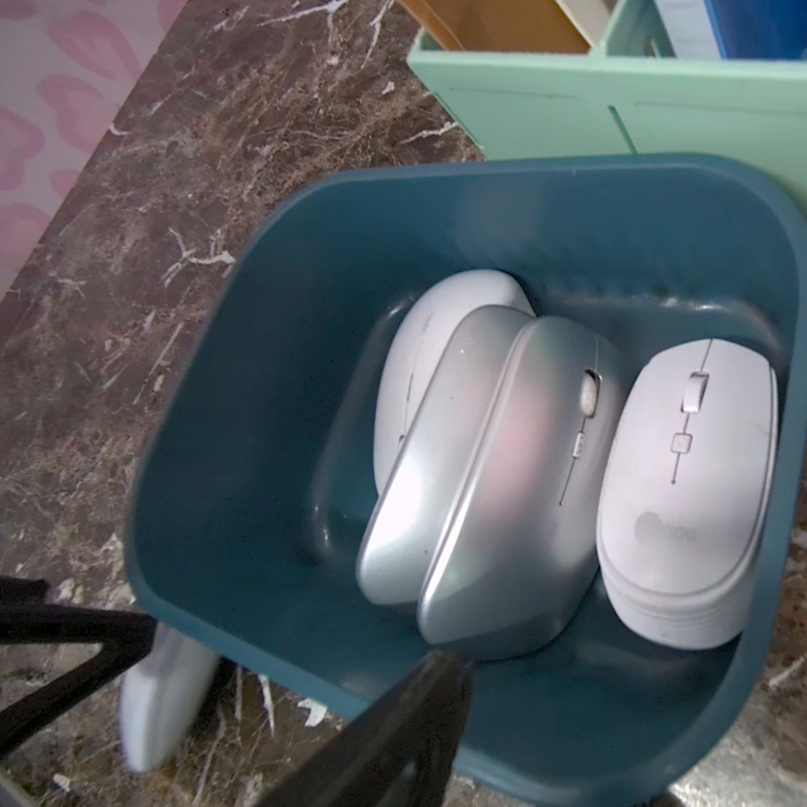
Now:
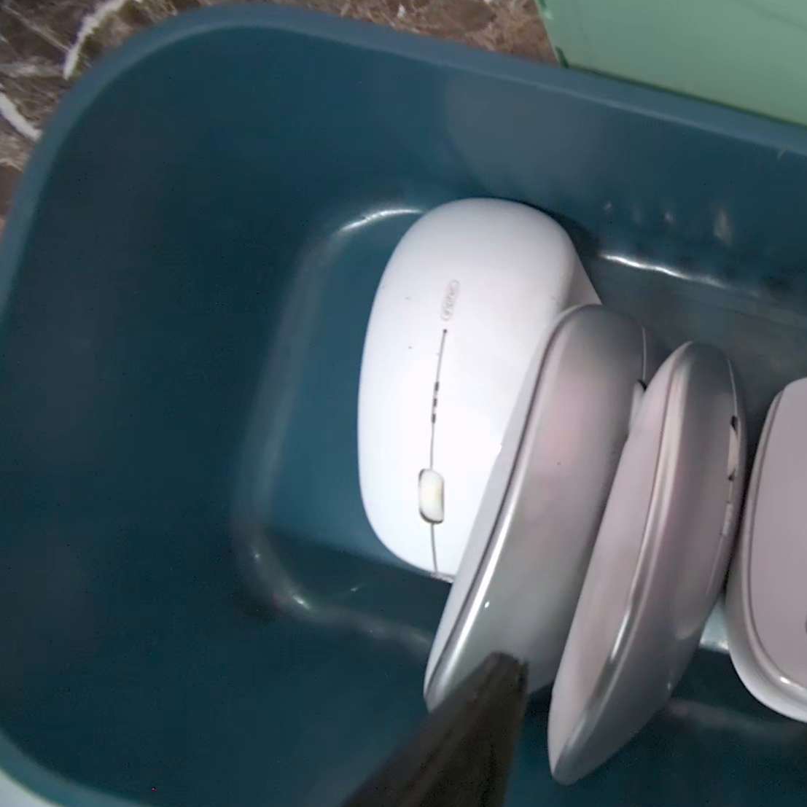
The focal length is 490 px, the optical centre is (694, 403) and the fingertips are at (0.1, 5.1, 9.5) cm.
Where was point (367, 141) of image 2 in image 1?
[401, 244]
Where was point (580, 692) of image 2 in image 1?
[439, 555]
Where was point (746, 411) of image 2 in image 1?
[625, 377]
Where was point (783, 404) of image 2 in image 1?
[648, 367]
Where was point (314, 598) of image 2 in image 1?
[343, 552]
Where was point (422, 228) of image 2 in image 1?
[428, 292]
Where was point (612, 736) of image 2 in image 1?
[468, 603]
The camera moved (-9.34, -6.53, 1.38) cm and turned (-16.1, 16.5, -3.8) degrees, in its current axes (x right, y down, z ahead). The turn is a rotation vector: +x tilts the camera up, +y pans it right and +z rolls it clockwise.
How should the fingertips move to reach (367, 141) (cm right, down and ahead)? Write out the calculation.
In image 1: (401, 244)
Lens distortion: small
Corrected for the turn = (401, 244) rotated by (16.1, -16.5, 3.8) degrees = (95, -48)
Shift in x = 95 − 367 = -272 px
Pixels from centre = 95 − 694 = -599 px
Depth = (focal length × move right − pixels from centre × move ahead) / shift = (490 × (-9.34) − (-599) × 1.38) / (-272) = (-4576.6 − (-826.62)) / (-272) = -3749.98 / (-272) = 13.8 cm
Right of the camera ≈ -9.2 cm
Down from the camera ≈ -6.9 cm
Offset = (right, down, depth) − fingertips = (-9.2, -6.9, 13.8) − (0.1, 5.1, 9.5) = (-9.3, -12.0, 4.3) cm
If I closed now, would that point be between the fingertips? no
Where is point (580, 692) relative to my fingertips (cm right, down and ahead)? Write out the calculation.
In image 1: (439, 555)
Lens distortion: small
Corrected for the turn = (439, 555) rotated by (16.1, -16.5, 3.8) degrees = (233, 404)
Shift in x = 233 − 580 = -347 px
Pixels from centre = 233 − 694 = -461 px
Depth = (focal length × move right − pixels from centre × move ahead) / shift = (490 × (-9.34) − (-461) × 1.38) / (-347) = (-4576.6 − (-636.18)) / (-347) = -3940.42 / (-347) = 11.4 cm
Right of the camera ≈ -2.6 cm
Down from the camera ≈ 6.3 cm
Offset = (right, down, depth) − fingertips = (-2.6, 6.3, 11.4) − (0.1, 5.1, 9.5) = (-2.7, 1.2, 1.9) cm
If I closed now, would that point be between the fingertips? no
